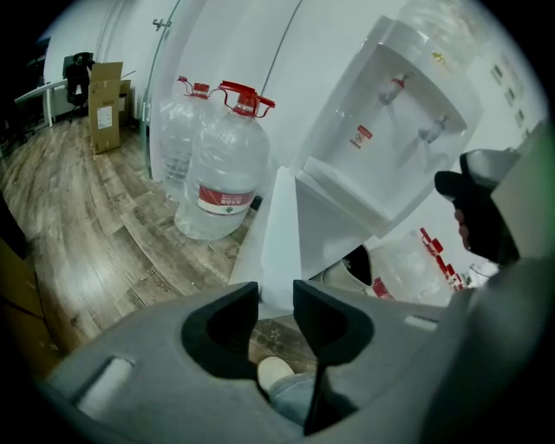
deeper of pixel (218, 216) and pixel (320, 161): pixel (218, 216)
depth to pixel (197, 225): 46.7 cm
est. distance pixel (374, 228) to pixel (244, 114): 45.0 cm
distance between pixel (158, 239) and pixel (392, 174): 76.8 cm
pixel (244, 114) depth: 29.3 cm
pixel (392, 174) camera distance: 22.6 cm
camera range to pixel (158, 239): 40.9 cm
